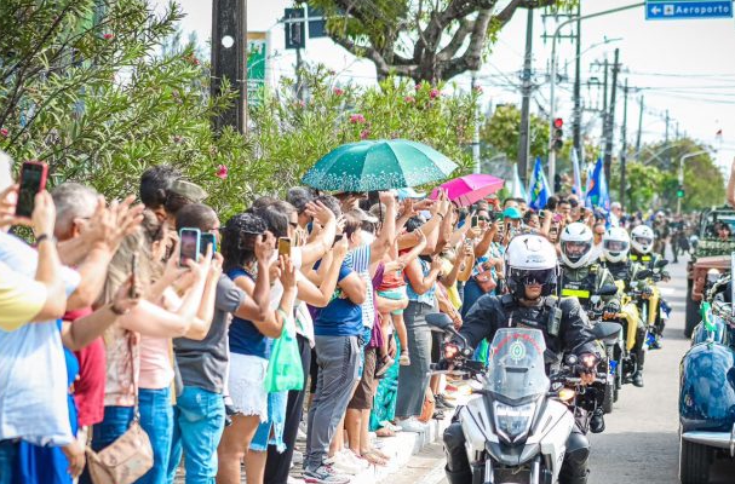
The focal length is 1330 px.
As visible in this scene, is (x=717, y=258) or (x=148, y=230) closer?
(x=148, y=230)

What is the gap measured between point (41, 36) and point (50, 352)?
9.05ft

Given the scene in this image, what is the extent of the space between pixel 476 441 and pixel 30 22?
3266mm

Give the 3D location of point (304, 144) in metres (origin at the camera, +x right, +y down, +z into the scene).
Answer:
(-0.63, -0.98, 13.46)

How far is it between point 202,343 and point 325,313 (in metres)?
2.65

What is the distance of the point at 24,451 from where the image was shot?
16.4 feet

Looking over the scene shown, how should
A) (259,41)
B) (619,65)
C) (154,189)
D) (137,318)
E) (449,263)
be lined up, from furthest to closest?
(619,65) → (259,41) → (449,263) → (154,189) → (137,318)

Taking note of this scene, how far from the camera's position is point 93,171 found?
7.73 meters

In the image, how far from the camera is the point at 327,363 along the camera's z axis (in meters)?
9.27

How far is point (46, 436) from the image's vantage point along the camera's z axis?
4955 millimetres

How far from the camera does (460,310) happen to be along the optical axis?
1475 centimetres

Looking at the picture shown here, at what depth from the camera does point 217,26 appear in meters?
10.6

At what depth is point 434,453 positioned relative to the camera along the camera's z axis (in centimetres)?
1178

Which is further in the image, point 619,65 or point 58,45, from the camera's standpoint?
point 619,65

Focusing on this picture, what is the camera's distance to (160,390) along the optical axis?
609cm

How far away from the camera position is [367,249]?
9627mm

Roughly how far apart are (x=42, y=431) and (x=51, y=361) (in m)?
0.27

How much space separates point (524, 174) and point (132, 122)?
1107 inches

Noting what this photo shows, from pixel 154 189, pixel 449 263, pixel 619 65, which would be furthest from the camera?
pixel 619 65

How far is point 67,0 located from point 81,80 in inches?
17.5

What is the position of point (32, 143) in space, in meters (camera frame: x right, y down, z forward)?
(-1.81, -0.53, 7.29)

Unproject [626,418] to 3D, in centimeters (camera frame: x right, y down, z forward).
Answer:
(273, 185, 1387)
